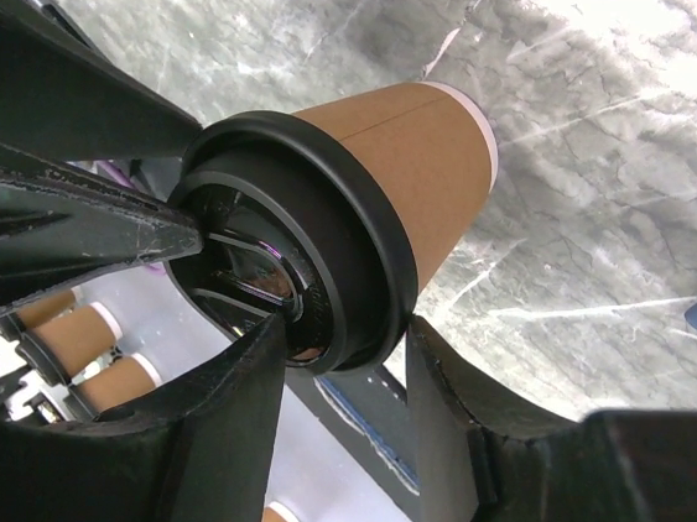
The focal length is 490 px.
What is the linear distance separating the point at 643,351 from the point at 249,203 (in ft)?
0.557

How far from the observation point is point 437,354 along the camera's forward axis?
105 mm

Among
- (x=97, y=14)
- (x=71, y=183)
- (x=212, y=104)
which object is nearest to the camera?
(x=71, y=183)

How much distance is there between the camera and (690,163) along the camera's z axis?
0.497ft

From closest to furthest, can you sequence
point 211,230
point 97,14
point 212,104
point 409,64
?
point 211,230, point 409,64, point 212,104, point 97,14

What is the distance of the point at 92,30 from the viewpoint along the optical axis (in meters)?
0.339

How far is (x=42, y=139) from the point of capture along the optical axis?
0.155m

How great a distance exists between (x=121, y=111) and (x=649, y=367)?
0.221 metres

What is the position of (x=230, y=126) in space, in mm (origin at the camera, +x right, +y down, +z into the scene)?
(-32, -37, 134)

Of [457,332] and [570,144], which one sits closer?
[570,144]

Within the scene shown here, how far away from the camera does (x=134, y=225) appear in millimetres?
128

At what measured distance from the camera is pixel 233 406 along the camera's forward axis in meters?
0.084

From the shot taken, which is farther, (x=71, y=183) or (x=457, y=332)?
(x=457, y=332)

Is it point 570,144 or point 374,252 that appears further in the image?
point 570,144

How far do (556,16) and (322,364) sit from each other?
0.133m

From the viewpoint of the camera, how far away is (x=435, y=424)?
0.077m

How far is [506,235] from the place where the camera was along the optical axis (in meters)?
0.210

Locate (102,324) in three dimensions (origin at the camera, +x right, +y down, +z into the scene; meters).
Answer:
(-0.336, 0.087, 0.668)

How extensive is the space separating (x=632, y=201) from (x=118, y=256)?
0.553 feet

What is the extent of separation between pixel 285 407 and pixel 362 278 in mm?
362

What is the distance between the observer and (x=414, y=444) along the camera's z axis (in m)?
0.346

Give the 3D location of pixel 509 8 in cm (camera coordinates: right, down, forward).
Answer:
(5.4, -8.6, 16.3)

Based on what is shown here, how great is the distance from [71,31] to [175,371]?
408 millimetres
